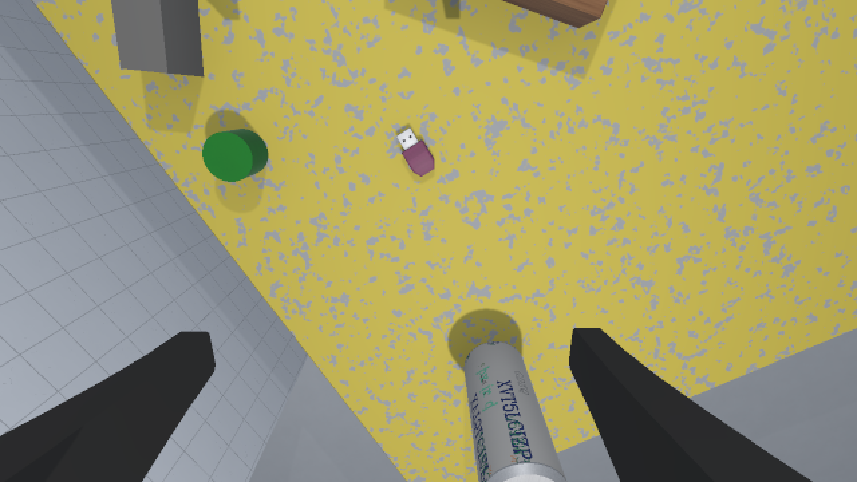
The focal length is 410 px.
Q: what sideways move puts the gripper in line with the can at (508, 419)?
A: right by 6.3 centimeters
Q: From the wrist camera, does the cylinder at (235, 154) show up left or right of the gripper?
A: left
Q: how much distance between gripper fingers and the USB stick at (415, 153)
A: 21.0 centimeters
